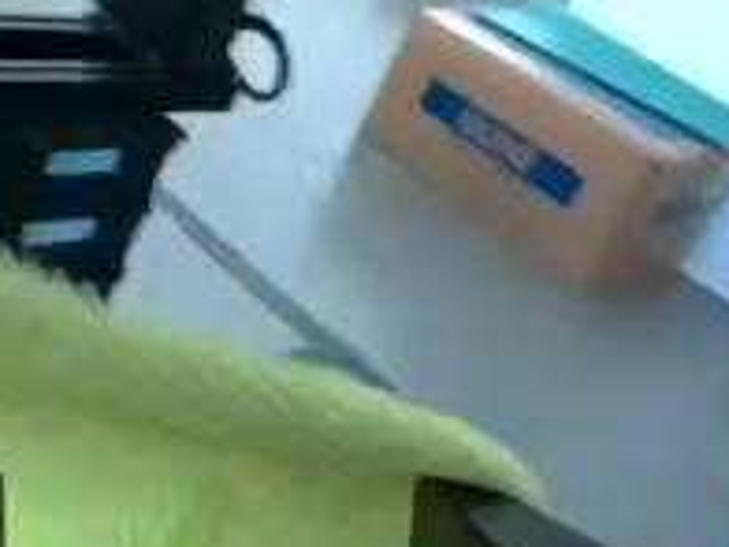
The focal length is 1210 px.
[INFO] the spot at pixel [675, 266] to the spot at pixel [649, 377] depth separation (metres): 0.5
[INFO] the spot at pixel [466, 251] z-depth (metres): 3.0
[INFO] distance the spot at pixel [649, 377] to the spot at pixel [675, 266] (metres): 0.6
[INFO] the spot at pixel [429, 199]/the spot at pixel [221, 225] farther from lens: spot at pixel [429, 199]
[INFO] the spot at pixel [533, 16] z-depth (metres): 3.4
